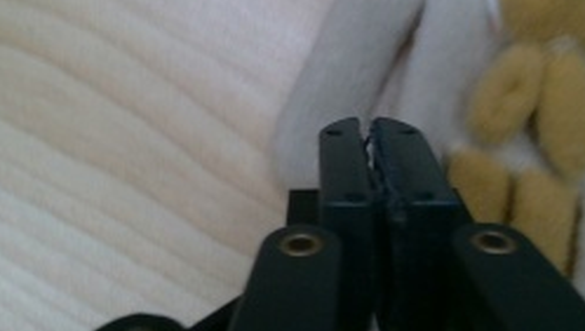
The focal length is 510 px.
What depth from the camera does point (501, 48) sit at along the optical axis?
0.13m

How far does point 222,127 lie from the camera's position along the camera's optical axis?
0.14m

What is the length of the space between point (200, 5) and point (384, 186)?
3.53 inches

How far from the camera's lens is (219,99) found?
0.14 metres

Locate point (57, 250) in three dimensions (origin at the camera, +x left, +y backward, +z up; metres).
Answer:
(0.058, -0.133, -0.021)

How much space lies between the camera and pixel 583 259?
0.11 metres

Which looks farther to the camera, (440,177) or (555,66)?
(555,66)

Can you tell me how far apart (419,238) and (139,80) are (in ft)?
0.32

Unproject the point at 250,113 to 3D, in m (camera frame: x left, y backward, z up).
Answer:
(0.011, -0.139, 0.014)

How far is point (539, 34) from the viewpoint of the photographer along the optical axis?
134mm

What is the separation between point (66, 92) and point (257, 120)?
5.3 cm

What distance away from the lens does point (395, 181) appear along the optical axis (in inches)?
3.20

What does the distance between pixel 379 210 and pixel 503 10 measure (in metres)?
0.08

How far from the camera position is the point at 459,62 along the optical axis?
126 mm

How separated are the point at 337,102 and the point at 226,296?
55 millimetres

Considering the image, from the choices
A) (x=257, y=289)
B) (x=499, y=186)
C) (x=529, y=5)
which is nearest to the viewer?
(x=257, y=289)

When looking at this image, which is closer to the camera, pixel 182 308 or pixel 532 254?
pixel 532 254

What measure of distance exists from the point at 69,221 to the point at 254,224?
0.155ft

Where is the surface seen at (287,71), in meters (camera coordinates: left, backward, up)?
(0.001, -0.142, 0.027)

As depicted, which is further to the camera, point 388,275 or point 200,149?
point 200,149

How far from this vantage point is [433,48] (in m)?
0.13

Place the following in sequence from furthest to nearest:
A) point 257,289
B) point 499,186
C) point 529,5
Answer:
point 529,5, point 499,186, point 257,289

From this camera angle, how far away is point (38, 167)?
138mm
